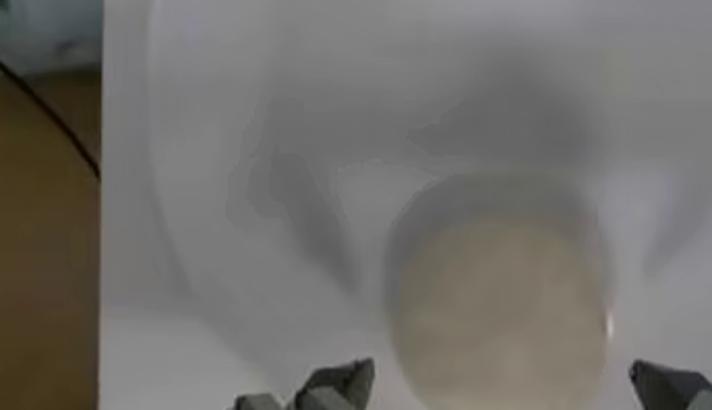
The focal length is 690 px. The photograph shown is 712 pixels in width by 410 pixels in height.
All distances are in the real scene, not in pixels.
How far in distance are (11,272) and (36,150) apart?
0.612 feet

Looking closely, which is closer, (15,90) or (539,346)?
(539,346)

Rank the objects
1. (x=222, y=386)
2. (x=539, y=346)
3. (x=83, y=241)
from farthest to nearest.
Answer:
(x=83, y=241) → (x=222, y=386) → (x=539, y=346)

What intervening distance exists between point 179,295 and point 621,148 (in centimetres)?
18.6

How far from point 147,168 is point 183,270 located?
0.133 ft

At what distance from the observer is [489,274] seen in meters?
0.260

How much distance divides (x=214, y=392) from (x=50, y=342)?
928 mm

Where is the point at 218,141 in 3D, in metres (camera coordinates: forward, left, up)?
(0.271, 0.050, 0.024)

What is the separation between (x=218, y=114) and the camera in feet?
0.884

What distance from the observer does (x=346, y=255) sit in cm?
27.5

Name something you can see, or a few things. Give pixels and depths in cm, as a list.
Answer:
- baozi [501, 315]: 25.7 cm

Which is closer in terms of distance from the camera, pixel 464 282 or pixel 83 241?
pixel 464 282

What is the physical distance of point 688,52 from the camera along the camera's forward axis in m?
0.257

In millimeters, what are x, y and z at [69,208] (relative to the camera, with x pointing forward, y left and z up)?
(1103, 418, -6)

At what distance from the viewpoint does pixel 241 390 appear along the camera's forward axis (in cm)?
28.4

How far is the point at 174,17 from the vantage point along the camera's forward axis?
26.3 centimetres

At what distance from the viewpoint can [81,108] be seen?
1076 millimetres

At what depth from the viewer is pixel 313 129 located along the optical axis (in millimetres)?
274
